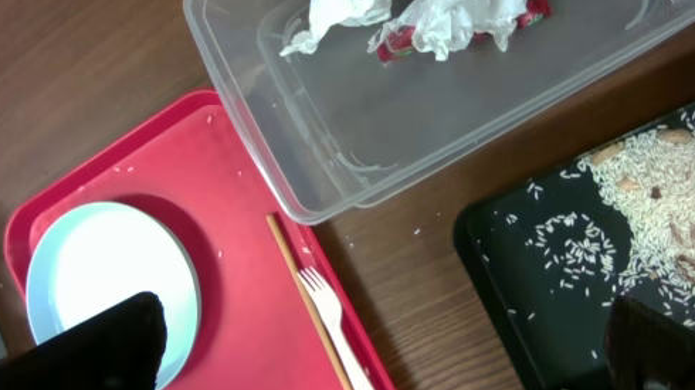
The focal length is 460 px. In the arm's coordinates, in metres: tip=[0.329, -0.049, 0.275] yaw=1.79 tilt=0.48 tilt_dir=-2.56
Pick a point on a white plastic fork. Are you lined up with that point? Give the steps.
White plastic fork: at (321, 291)
Going straight down, the gripper lands at: (449, 196)
Gap right in the picture ≈ -0.106 m
Gap up in the picture ≈ -0.082 m
Picture right, in the arm's axes = (cos(yaw), sin(yaw)) = (cos(1.79), sin(1.79)) = (-0.217, 0.976)
Picture up, in the arm's axes = (-sin(yaw), cos(yaw)) = (-0.976, -0.217)
Move = gap right × picture right + gap up × picture up = -0.106 × (-0.217, 0.976) + (-0.082) × (-0.976, -0.217) = (0.103, -0.086) m
Goal = tip + move = (0.329, -0.049) + (0.103, -0.086) = (0.432, -0.135) m
Length of the move = √(0.103² + (-0.086)²) = 0.134 m
Lined up (within 0.02 m)? 0.134 ≥ 0.02, so no
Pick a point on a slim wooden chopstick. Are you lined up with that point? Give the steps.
Slim wooden chopstick: at (270, 219)
Going straight down, the gripper lands at: (449, 196)
Gap right in the picture ≈ -0.155 m
Gap up in the picture ≈ -0.023 m
Picture right, in the arm's axes = (cos(yaw), sin(yaw)) = (cos(1.79), sin(1.79)) = (-0.217, 0.976)
Picture up, in the arm's axes = (-sin(yaw), cos(yaw)) = (-0.976, -0.217)
Move = gap right × picture right + gap up × picture up = -0.155 × (-0.217, 0.976) + (-0.023) × (-0.976, -0.217) = (0.056, -0.146) m
Goal = tip + move = (0.329, -0.049) + (0.056, -0.146) = (0.385, -0.195) m
Length of the move = √(0.056² + (-0.146)²) = 0.156 m
Lined up (within 0.02 m)? 0.156 ≥ 0.02, so no
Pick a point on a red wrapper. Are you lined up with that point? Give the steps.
Red wrapper: at (396, 47)
Going straight down, the gripper lands at: (449, 196)
Gap right in the picture ≈ -0.040 m
Gap up in the picture ≈ 0.116 m
Picture right, in the arm's axes = (cos(yaw), sin(yaw)) = (cos(1.79), sin(1.79)) = (-0.217, 0.976)
Picture up, in the arm's axes = (-sin(yaw), cos(yaw)) = (-0.976, -0.217)
Move = gap right × picture right + gap up × picture up = -0.040 × (-0.217, 0.976) + 0.116 × (-0.976, -0.217) = (-0.105, -0.064) m
Goal = tip + move = (0.329, -0.049) + (-0.105, -0.064) = (0.224, -0.113) m
Length of the move = √((-0.105)² + (-0.064)²) = 0.123 m
Lined up (within 0.02 m)? 0.123 ≥ 0.02, so no
